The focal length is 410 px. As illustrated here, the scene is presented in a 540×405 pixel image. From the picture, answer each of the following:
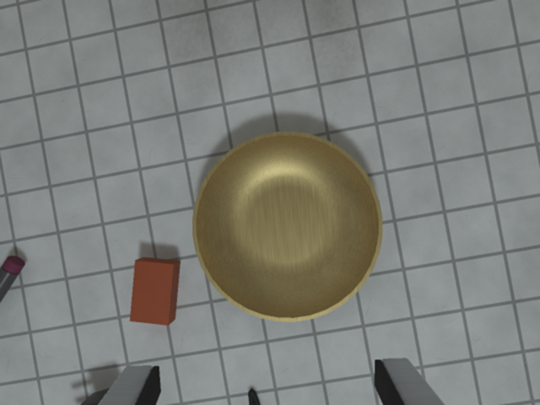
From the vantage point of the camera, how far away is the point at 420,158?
33.4 cm

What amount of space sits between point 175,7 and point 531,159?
316 millimetres

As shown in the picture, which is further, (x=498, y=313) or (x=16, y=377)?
(x=16, y=377)

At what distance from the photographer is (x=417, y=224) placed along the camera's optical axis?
33.4cm

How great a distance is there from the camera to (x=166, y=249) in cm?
34.8

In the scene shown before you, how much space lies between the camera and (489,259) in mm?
330

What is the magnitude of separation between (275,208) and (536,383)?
0.249 metres

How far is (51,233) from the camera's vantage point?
1.163ft

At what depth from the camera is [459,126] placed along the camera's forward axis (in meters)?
0.332

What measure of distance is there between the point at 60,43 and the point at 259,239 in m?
0.239

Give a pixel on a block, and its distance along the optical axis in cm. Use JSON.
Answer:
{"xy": [154, 291], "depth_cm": 32.9}

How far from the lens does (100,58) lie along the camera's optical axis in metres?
0.352

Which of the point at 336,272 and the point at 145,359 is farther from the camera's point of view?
the point at 145,359

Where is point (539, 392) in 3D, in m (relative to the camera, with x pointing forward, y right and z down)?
(0.328, 0.214, 0.151)

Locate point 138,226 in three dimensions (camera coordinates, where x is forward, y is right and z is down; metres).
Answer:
(0.349, -0.111, 0.020)

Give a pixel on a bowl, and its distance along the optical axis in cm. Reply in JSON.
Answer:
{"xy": [287, 226], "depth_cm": 33.7}

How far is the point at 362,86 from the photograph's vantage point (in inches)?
13.26

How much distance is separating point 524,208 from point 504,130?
0.211ft

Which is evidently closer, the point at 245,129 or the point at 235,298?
the point at 235,298
